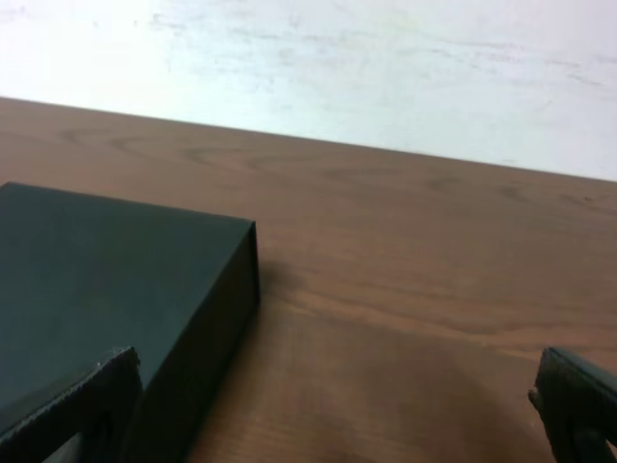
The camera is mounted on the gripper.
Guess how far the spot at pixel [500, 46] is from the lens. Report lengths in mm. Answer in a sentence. The spot at pixel [500, 46] is at a depth of 473 mm.
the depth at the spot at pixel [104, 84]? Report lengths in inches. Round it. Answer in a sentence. In camera coordinates, the spot at pixel [104, 84] has a depth of 26 in.
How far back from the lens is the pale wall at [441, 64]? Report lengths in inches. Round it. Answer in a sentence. The camera sees the pale wall at [441, 64] at a depth of 20 in.
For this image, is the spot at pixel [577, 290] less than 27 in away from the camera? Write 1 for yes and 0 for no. 1
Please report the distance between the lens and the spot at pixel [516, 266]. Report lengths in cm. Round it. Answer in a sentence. The range from the camera to the spot at pixel [516, 266] is 39 cm.
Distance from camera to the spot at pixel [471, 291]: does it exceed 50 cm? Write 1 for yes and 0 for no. 0
